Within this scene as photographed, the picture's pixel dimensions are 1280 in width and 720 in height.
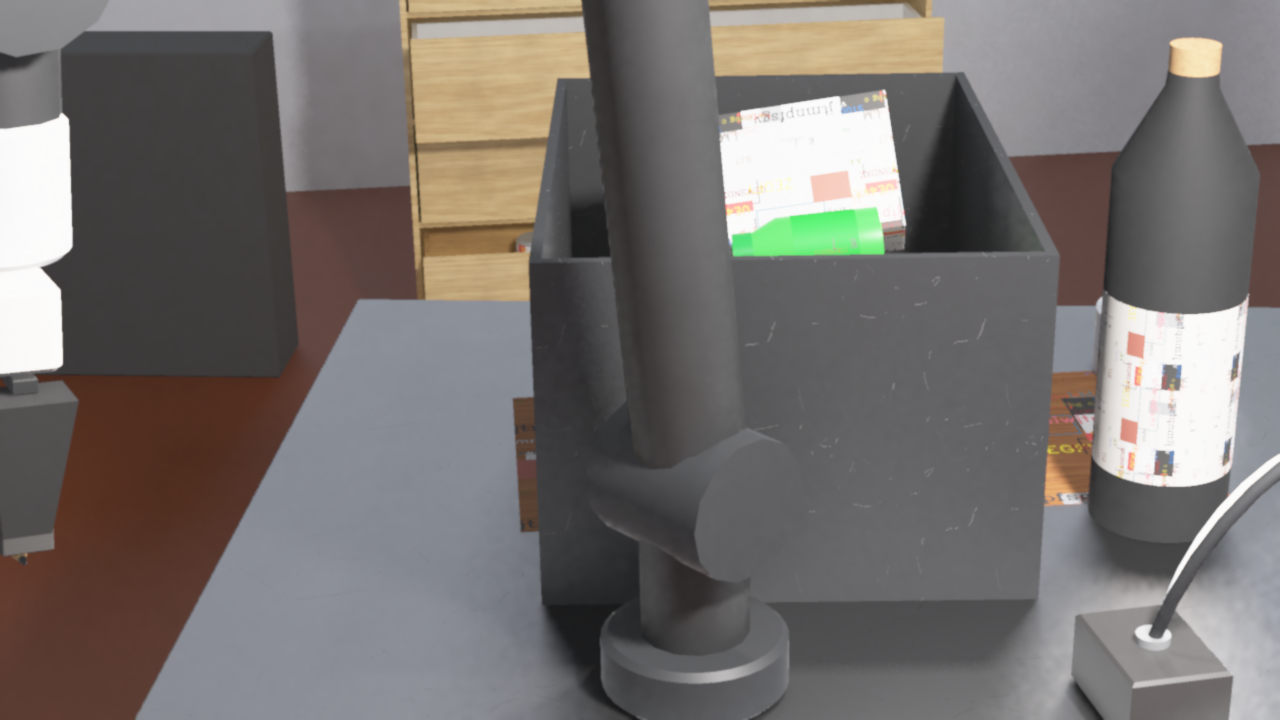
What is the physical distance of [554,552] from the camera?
1276 mm

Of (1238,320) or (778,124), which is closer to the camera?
(1238,320)

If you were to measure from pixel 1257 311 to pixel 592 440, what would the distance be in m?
0.710

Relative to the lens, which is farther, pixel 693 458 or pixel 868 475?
pixel 868 475

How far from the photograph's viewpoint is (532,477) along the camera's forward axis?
1.453 meters

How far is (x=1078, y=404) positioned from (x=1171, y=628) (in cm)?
40.2

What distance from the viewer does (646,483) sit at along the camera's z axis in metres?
1.126

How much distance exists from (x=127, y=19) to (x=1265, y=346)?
3.181m

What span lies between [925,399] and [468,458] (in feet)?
1.249

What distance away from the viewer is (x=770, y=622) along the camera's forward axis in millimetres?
1195

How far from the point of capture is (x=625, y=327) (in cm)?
109.7

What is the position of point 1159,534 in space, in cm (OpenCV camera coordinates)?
(32.9, 11.0, 134.8)

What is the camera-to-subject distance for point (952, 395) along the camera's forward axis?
1235 mm

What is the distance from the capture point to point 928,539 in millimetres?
1271

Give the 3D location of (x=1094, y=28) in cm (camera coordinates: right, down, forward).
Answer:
(97.7, -71.3, 458.1)

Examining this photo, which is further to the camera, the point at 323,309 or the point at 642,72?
the point at 323,309

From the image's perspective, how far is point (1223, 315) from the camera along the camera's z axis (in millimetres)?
1295
